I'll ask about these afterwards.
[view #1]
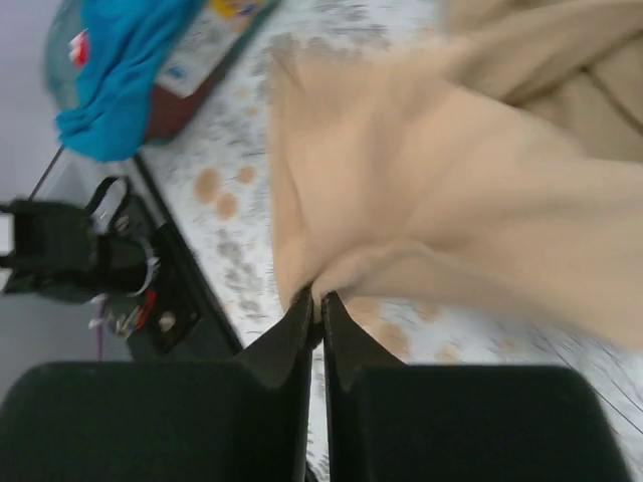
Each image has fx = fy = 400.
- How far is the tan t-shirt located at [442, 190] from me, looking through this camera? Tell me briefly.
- Its depth is about 8.7 in.
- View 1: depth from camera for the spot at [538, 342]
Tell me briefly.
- It's 9.6 in away.
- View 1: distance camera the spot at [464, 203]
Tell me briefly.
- 8.5 in from the camera.
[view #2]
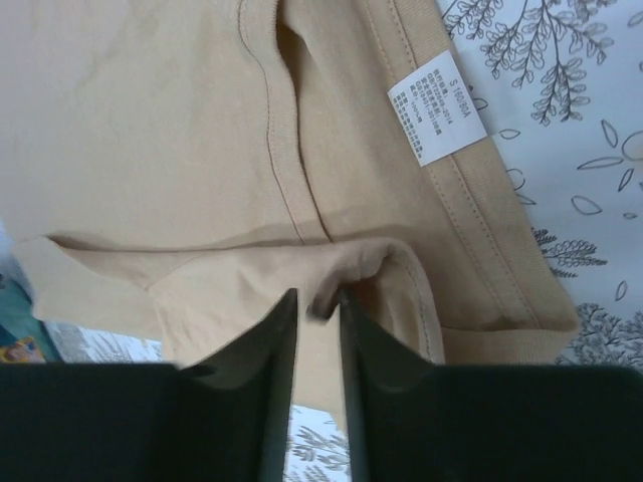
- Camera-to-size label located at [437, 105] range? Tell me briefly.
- 5.7 in or so.
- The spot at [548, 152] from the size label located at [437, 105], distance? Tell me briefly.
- I'd say 1.6 in.
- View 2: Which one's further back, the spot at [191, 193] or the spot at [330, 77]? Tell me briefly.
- The spot at [191, 193], I'd say.
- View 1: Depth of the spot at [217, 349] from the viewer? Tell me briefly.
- The camera is 14.9 in from the spot at [217, 349].
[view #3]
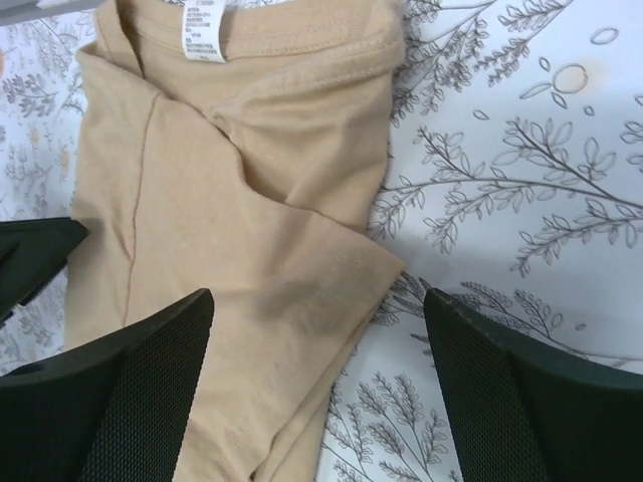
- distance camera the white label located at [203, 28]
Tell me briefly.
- Approximately 7.7 in.
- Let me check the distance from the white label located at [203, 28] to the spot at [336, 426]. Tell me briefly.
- Roughly 8.0 in in a straight line.
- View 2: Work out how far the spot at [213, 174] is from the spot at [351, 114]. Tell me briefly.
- Best guess: 4.1 in.
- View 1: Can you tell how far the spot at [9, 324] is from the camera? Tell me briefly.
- Around 24.1 in.
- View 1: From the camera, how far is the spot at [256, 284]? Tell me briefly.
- The depth is 14.5 in.
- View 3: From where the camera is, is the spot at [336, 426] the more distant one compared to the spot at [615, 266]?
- Yes.
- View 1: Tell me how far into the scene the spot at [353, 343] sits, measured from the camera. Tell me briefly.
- Approximately 3.6 in.
